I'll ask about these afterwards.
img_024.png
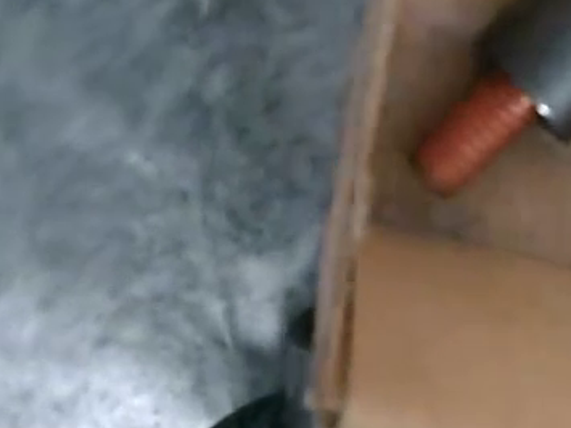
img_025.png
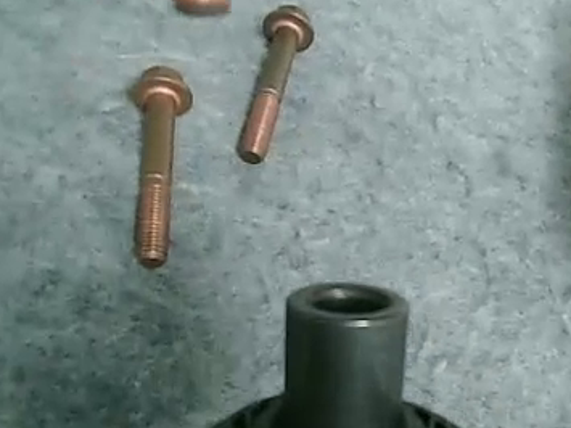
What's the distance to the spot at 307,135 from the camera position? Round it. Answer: Around 28cm.
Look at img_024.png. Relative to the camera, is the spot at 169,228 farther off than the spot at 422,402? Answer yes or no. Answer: yes
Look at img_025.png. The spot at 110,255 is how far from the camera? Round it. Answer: Maybe 23cm.
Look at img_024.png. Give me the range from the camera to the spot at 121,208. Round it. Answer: Close to 11cm.
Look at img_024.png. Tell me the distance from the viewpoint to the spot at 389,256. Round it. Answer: Roughly 9cm from the viewpoint.
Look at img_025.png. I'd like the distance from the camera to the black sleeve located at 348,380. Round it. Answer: Depth: 10cm.
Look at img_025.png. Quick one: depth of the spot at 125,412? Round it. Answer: Roughly 20cm from the viewpoint.
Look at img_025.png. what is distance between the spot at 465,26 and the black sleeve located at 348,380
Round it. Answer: Approximately 29cm.
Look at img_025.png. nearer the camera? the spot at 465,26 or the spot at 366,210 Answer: Pretty sure it's the spot at 366,210.
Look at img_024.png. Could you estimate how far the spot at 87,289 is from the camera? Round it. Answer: About 12cm from the camera.
